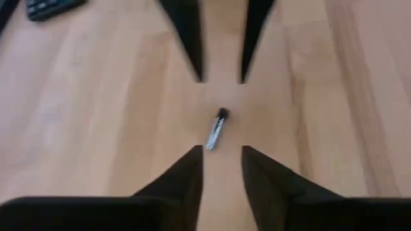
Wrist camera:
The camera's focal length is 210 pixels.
<question>What's the left-right separation from the fingertips to the battery at (215,128)? No need to be exact. Use a full sentence.</question>
<answer>The left/right gap between the gripper fingers and the battery at (215,128) measures 2 mm to the left.</answer>
